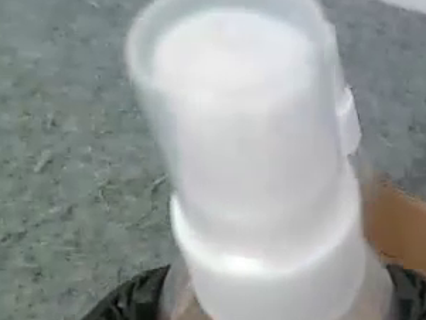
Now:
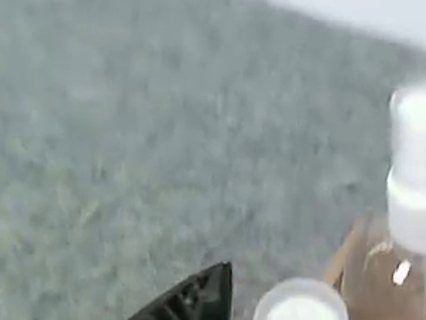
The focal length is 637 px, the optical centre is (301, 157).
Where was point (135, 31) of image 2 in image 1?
out of view
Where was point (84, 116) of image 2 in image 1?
[31, 73]
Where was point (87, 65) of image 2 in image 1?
[30, 25]
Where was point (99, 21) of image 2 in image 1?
out of view
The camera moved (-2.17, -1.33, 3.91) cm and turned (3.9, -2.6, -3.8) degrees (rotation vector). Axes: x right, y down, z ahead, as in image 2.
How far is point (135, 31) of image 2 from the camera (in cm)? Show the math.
Same point in image 1: out of view, so can't triangulate
Depth ≈ 46.5 cm
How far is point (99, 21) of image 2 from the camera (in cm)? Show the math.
Same point in image 1: out of view, so can't triangulate
Depth ≈ 46.9 cm
